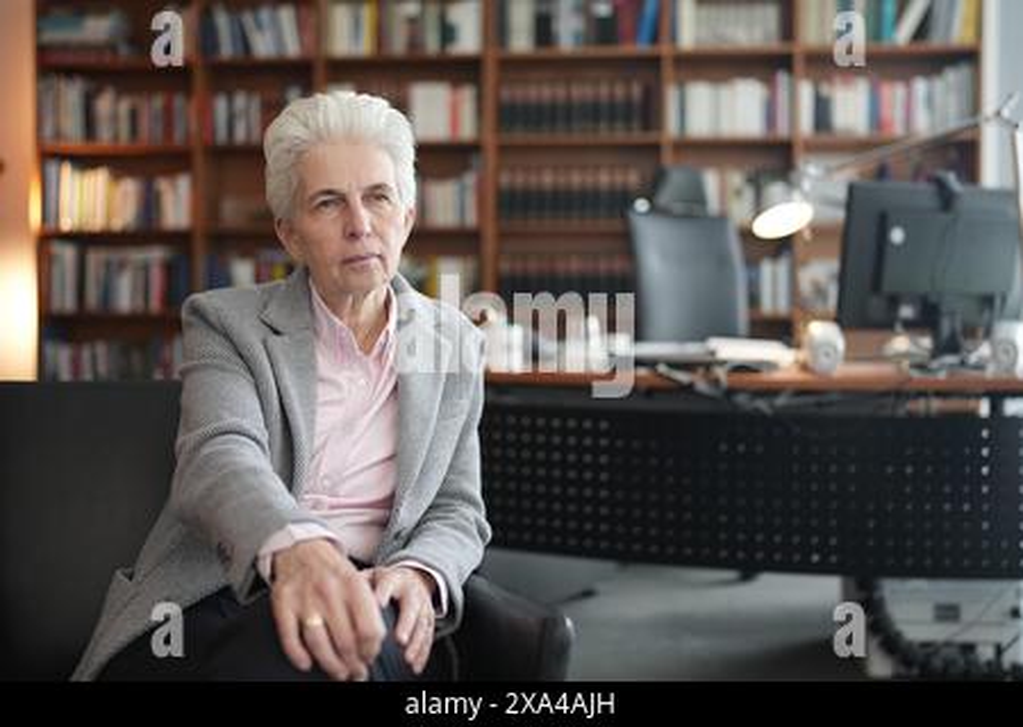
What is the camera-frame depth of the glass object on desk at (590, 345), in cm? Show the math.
Edge pixels: (593, 315), (592, 373)
Actual size parallel to the image plane ≈ 14.5 cm
Size in pixels = √((593 − 592)² + (373 − 315)²) = 58 px
Focal length ≈ 1280 px
Depth = focal length × actual size ÷ size in pixels = 1280 × 14.5 ÷ 58 = 320.0 cm
